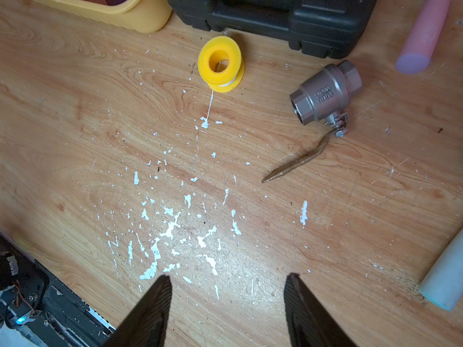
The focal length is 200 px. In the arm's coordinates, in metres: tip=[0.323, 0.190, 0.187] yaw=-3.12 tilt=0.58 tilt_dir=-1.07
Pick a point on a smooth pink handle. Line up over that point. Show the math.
Smooth pink handle: pixel (414, 59)
Where the gripper would land: (267, 220)
Error right in the image: about 0.141 m
Error up in the image: about 0.155 m
Image right, in the arm's axes = (cos(yaw), sin(yaw)) = (cos(-3.12), sin(-3.12)) = (-1.000, -0.022)
Image up, in the arm's axes = (-sin(yaw), cos(yaw)) = (0.022, -1.000)
Move = error right * image right + error up * image up = 0.141 * (-1.000, -0.022) + 0.155 * (0.022, -1.000) = (-0.138, -0.158) m
Target = tip + move = (0.323, 0.190) + (-0.138, -0.158) = (0.185, 0.032) m
Distance to move = sqrt((-0.138)^2 + (-0.158)^2) = 0.210 m
Lined up already (within 0.02 m)? 0.210 >= 0.02, so no
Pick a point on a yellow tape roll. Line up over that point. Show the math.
Yellow tape roll: pixel (219, 63)
Where the gripper would land: (267, 220)
Error right in the image: about -0.062 m
Error up in the image: about 0.196 m
Image right, in the arm's axes = (cos(yaw), sin(yaw)) = (cos(-3.12), sin(-3.12)) = (-1.000, -0.022)
Image up, in the arm's axes = (-sin(yaw), cos(yaw)) = (0.022, -1.000)
Move = error right * image right + error up * image up = -0.062 * (-1.000, -0.022) + 0.196 * (0.022, -1.000) = (0.066, -0.195) m
Target = tip + move = (0.323, 0.190) + (0.066, -0.195) = (0.389, -0.005) m
Distance to move = sqrt(0.066^2 + (-0.195)^2) = 0.206 m
Lined up already (within 0.02 m)? 0.206 >= 0.02, so no
